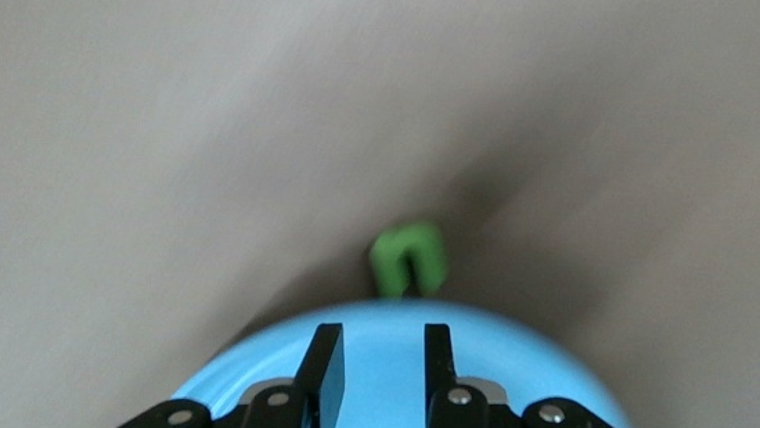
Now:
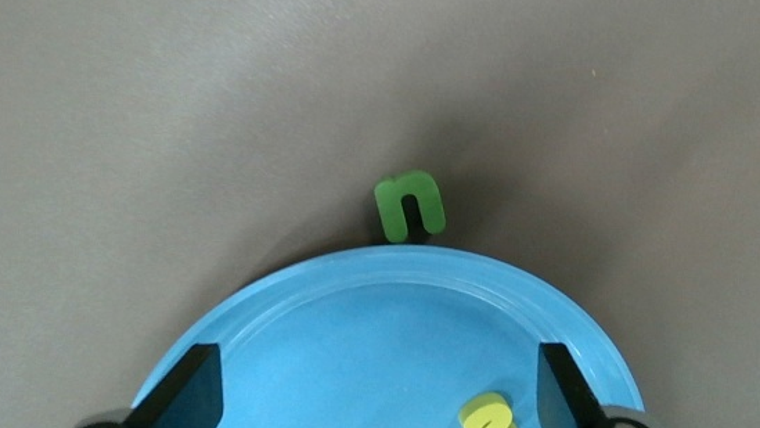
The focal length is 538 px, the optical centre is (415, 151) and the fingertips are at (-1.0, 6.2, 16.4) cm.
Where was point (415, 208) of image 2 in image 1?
[416, 262]
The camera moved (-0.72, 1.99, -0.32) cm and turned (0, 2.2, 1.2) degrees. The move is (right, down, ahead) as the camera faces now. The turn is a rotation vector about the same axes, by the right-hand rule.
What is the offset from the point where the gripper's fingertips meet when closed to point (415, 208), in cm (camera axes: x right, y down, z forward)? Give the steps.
In image 1: (416, 262)
Lens distortion: small
Corrected for the turn = (416, 262) rotated by (0, -2.2, -1.2) degrees = (398, 262)
Parallax in y = 262 - 208 = 54 px
Pixels from centre = 262 - 151 = 111 px
Depth = (focal length * move down - pixels from centre * move ahead) / parallax = (538 * 1.99 - 111 * (-0.32)) / 54 = (1070.62 - (-35.52)) / 54 = 1106.14 / 54 = 20.5 cm
Right of the camera = (x - centre x) * depth / focal length = (415 - 415) * 20.5 / 538 = 0.0 cm
Down from the camera = (y - centre y) * depth / focal length = (208 - 151) * 20.5 / 538 = 2.2 cm
From the fingertips = (right, down, depth) - fingertips = (0.0, 2.2, 20.5) - (-1.0, 6.2, 16.4) = (1.0, -4.0, 4.1) cm
Would the fingertips close on that exact spot? no
